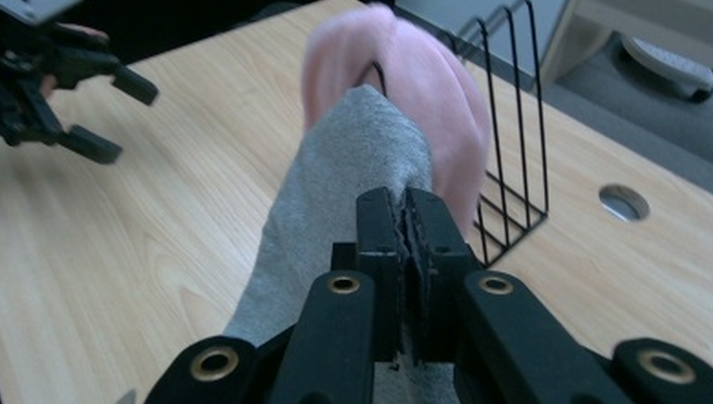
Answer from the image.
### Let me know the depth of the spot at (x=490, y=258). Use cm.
35.6 centimeters

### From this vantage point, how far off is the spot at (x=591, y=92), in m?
1.528 meters

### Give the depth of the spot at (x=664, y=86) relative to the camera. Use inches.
61.5 inches

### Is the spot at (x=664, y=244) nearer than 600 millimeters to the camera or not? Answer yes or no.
Yes

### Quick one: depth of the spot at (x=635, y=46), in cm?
156.4 centimeters

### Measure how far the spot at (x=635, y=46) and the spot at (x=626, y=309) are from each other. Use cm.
169.2 centimeters

